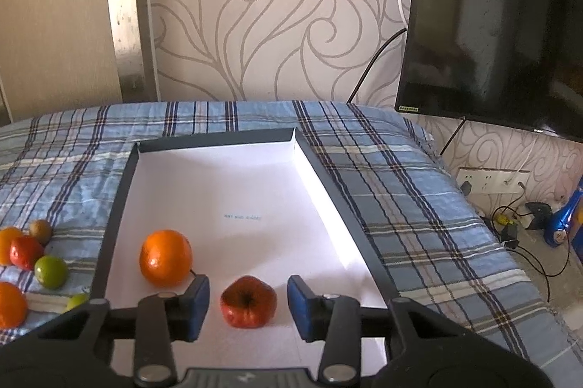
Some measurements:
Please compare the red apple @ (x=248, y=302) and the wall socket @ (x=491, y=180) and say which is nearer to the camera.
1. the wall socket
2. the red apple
2
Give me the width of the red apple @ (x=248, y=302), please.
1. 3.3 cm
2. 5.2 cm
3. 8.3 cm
1
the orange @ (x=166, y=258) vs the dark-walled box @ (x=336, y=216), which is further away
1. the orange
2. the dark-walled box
2
